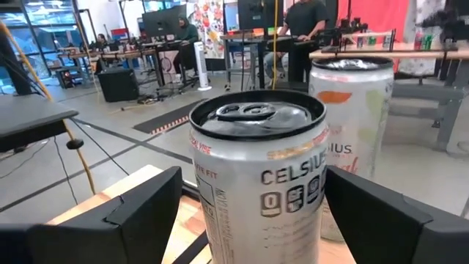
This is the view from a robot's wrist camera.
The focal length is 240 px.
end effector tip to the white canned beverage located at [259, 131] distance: 3.4 cm
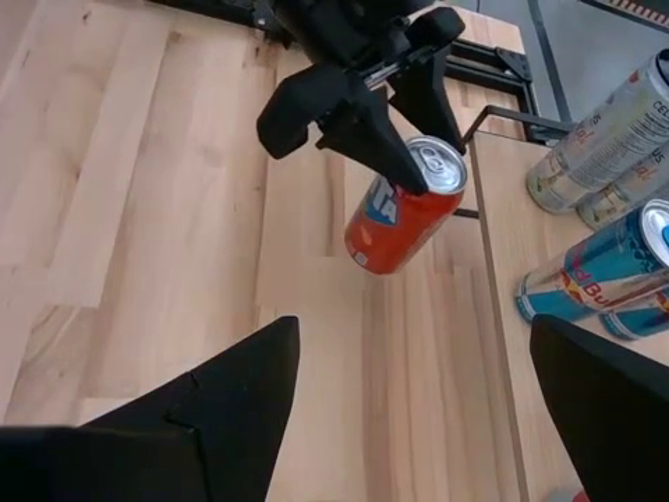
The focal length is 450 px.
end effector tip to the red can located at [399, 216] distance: 23.3 cm
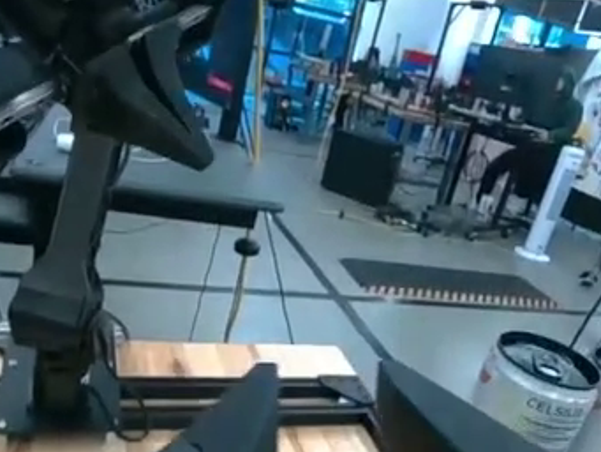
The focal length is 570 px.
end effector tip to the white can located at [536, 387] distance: 21.4 cm
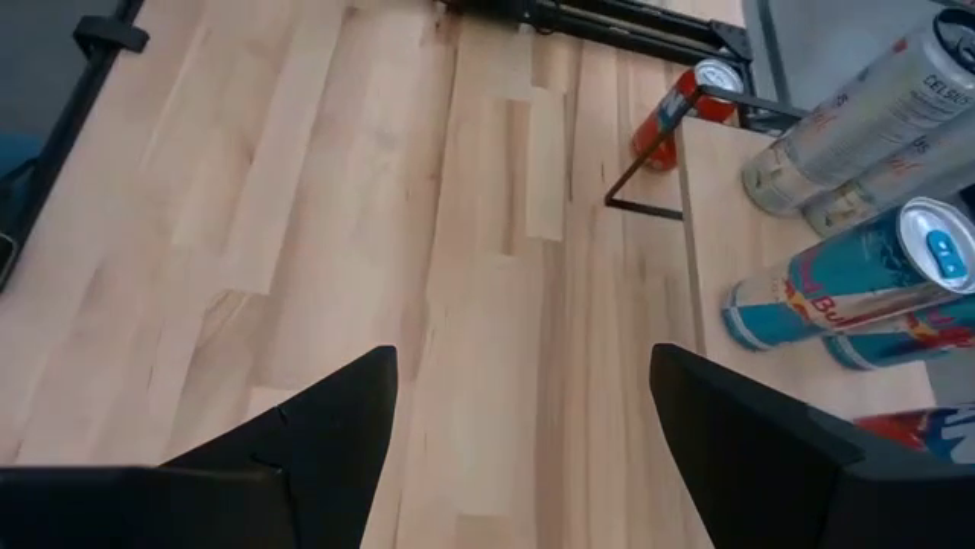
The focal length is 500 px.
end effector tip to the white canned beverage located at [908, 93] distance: 32.9 cm
